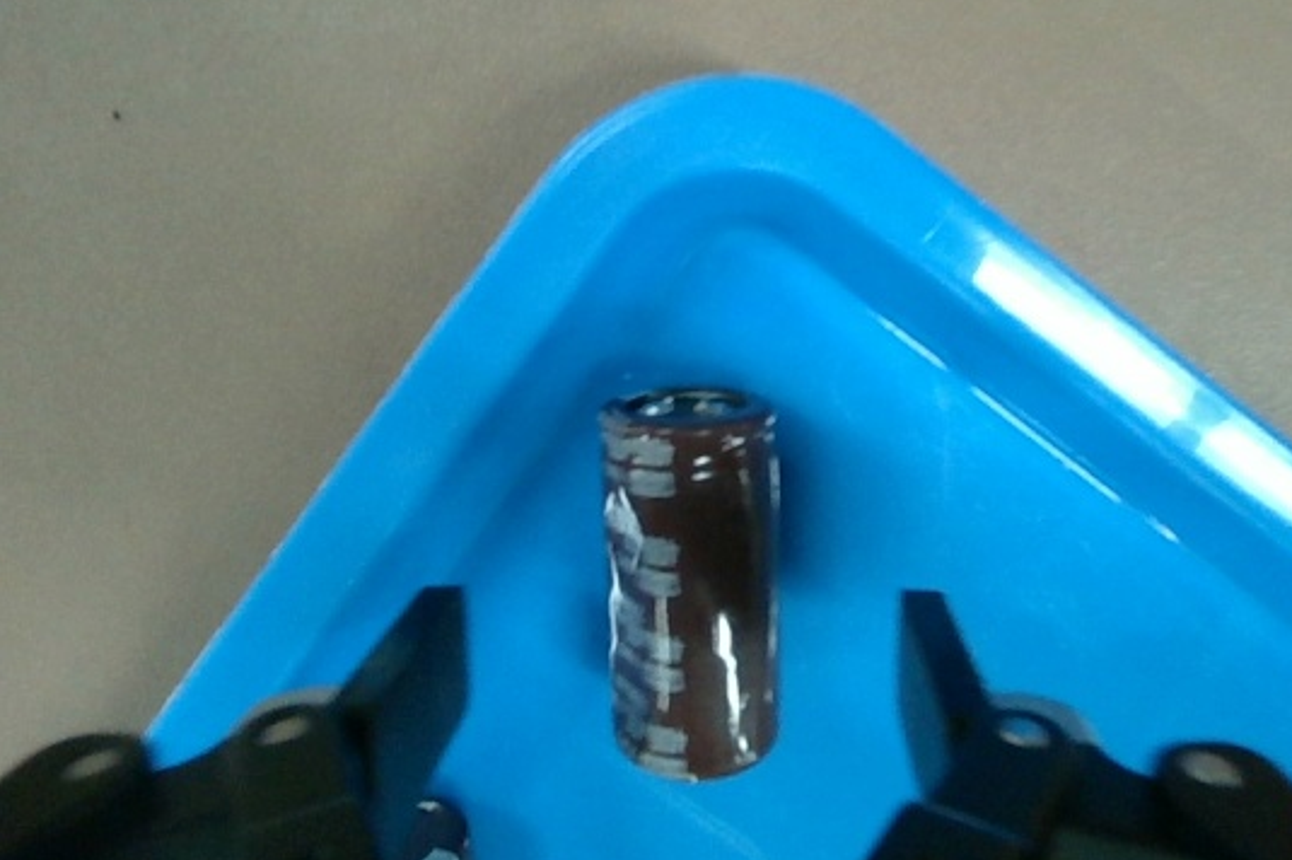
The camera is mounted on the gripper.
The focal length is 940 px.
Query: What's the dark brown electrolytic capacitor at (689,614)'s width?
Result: 1.1 inches.
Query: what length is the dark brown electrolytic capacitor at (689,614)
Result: 2.7 inches.
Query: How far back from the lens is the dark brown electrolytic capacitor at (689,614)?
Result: 6.1 inches.
